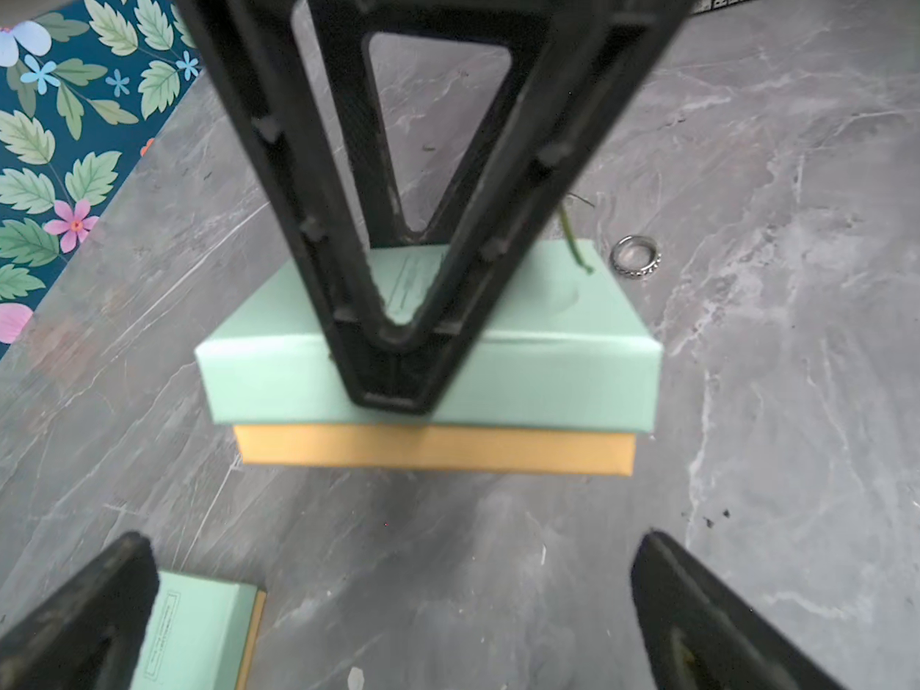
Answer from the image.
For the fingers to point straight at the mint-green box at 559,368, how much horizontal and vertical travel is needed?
Slide 25 mm right and 40 mm up.
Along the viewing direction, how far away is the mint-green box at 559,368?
80 mm.
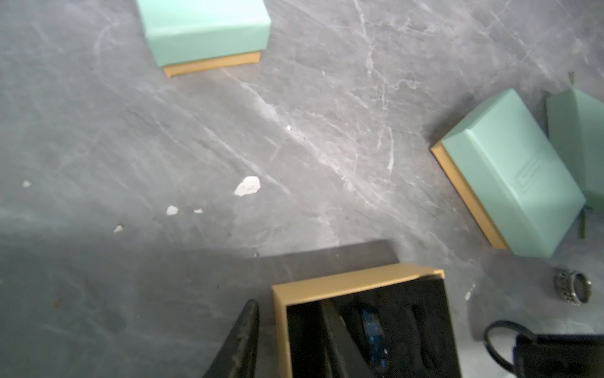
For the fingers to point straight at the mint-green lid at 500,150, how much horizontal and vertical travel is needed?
Slide 114 mm right and 54 mm up.
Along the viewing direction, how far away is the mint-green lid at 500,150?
115 mm.
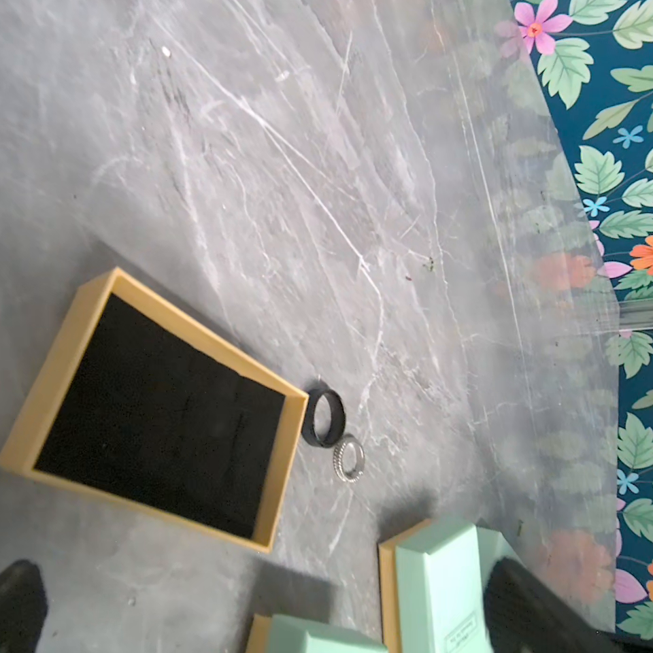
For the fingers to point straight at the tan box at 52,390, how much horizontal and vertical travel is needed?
Slide 50 mm left and 29 mm up.
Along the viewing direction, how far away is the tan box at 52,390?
103 mm.
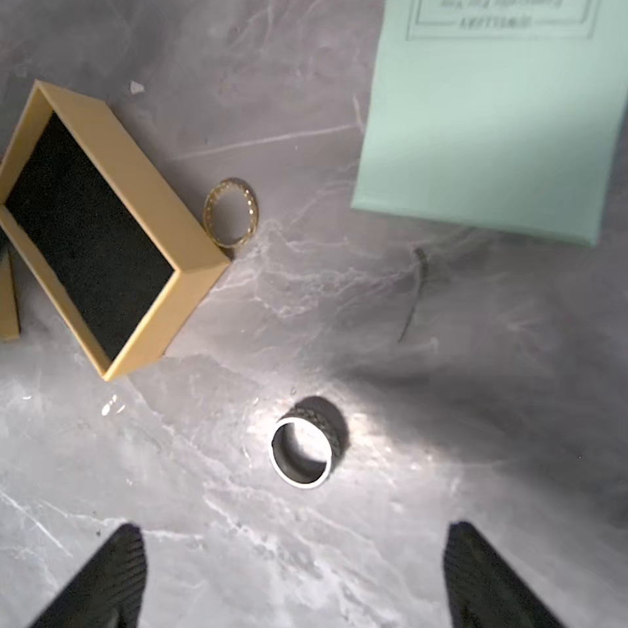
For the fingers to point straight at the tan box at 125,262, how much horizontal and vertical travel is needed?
Slide 50 mm left and 36 mm up.
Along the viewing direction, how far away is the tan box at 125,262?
138 mm.
